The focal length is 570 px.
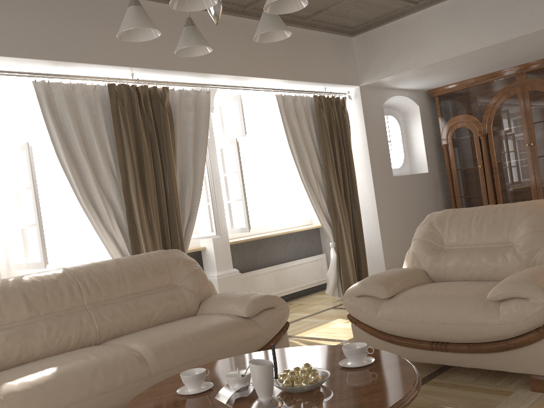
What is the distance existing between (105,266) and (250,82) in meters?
2.58

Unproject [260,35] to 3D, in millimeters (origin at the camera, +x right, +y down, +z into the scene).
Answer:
(-50, -738, 2497)

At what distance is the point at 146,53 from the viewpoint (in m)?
4.51

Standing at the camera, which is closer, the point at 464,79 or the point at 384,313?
the point at 384,313

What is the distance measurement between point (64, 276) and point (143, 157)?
1371 millimetres

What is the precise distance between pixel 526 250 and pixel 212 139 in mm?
3213

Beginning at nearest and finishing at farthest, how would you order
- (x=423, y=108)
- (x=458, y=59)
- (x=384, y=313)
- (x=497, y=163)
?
(x=384, y=313), (x=458, y=59), (x=497, y=163), (x=423, y=108)

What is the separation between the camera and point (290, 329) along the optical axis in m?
4.99

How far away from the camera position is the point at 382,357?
2.39m

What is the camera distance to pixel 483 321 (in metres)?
2.91

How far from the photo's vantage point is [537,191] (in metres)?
6.52

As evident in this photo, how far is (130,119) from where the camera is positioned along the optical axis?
176 inches

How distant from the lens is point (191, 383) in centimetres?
227

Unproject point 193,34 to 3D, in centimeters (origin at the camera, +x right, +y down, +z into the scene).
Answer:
(-34, -73, 246)

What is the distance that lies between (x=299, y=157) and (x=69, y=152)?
7.89 feet

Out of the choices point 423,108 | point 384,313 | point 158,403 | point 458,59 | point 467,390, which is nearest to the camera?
point 158,403

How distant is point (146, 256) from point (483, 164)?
4.78 meters

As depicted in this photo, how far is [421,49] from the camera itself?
5825 mm

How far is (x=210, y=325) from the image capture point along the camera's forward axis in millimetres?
3278

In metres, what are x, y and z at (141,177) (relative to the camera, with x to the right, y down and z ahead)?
(-1.02, -0.21, 4.49)

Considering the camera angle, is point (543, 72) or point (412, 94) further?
point (412, 94)

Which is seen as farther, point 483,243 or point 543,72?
point 543,72

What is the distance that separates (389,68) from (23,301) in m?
4.44
